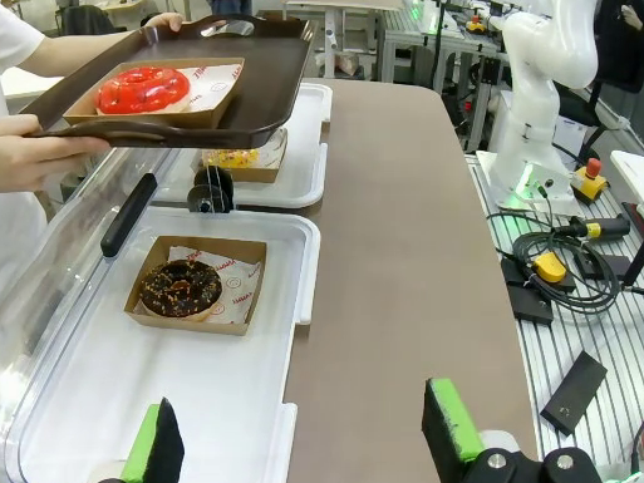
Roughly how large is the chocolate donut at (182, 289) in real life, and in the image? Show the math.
Physical size ≈ 9.4 cm
Edge pixels: (141, 285), (221, 293)
Apparent size = √((221 − 141)² + (293 − 285)²) = 80 px
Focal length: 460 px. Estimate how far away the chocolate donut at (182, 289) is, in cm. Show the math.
Distance = focal length × physical size ÷ apparent size = 460 × 9.4 ÷ 80 = 54.0 cm
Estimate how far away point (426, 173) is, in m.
0.719
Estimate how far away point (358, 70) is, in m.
2.377
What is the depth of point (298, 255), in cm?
57.0
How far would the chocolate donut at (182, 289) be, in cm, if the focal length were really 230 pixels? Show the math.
Distance = focal length × physical size ÷ apparent size = 230 × 9.4 ÷ 80 = 27.0 cm
